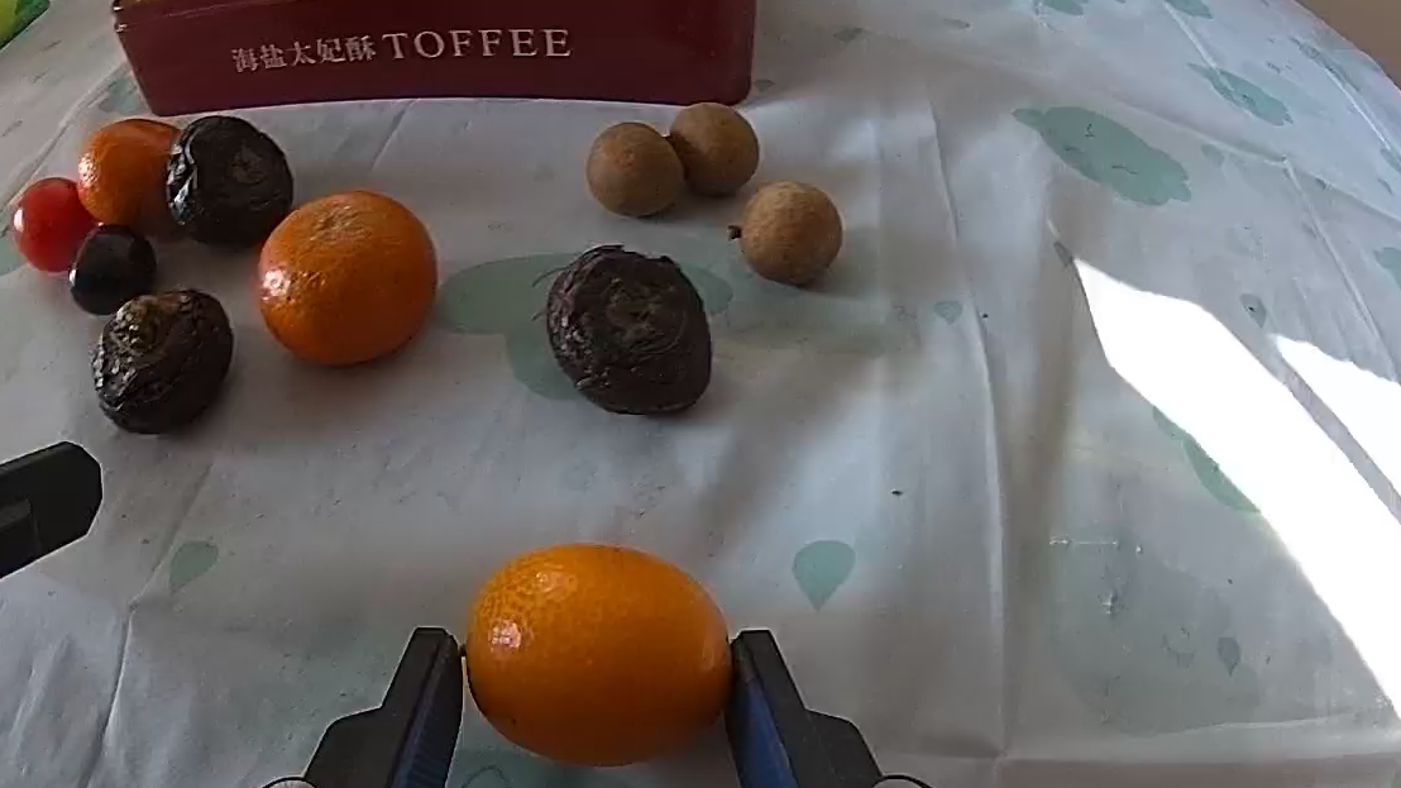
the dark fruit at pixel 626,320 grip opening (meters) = 0.032
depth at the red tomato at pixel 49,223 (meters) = 0.190
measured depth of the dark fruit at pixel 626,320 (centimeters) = 15.1
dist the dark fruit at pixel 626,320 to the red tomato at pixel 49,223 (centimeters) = 18.3
